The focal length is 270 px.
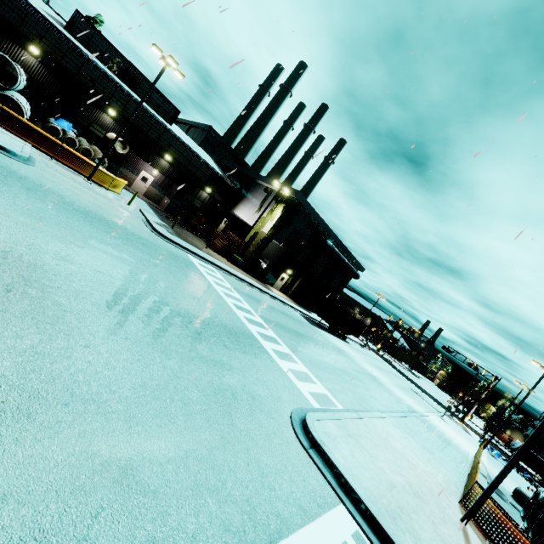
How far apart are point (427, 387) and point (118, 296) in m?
82.6

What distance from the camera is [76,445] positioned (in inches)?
148

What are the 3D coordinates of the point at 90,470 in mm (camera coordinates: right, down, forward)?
(-2416, 2642, 3621)

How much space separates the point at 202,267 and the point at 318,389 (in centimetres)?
1162

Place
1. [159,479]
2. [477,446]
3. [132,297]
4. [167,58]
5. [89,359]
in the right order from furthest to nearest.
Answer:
[477,446]
[167,58]
[132,297]
[89,359]
[159,479]

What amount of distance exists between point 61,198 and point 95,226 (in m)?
2.29

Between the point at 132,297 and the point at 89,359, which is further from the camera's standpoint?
the point at 132,297

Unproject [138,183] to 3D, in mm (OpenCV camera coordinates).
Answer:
(-15304, -10154, 31094)

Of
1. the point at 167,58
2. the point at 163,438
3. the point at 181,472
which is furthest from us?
the point at 167,58

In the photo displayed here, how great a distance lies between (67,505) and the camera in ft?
10.3

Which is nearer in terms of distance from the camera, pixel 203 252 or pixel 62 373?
pixel 62 373

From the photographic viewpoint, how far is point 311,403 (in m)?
10.6

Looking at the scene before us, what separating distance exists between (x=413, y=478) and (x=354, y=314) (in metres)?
49.9

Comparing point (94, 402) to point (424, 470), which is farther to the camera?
point (424, 470)

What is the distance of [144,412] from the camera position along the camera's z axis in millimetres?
5016

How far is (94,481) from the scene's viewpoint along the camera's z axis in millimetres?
3541

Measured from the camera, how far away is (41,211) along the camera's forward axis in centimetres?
990

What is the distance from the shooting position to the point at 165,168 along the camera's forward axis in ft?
98.8

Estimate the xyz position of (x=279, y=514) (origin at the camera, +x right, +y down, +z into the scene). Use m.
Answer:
(0.13, 4.44, 4.98)

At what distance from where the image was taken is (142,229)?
1786cm

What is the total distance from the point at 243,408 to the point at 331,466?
9.19 ft

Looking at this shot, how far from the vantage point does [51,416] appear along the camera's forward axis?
3904 mm

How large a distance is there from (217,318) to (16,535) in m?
9.44
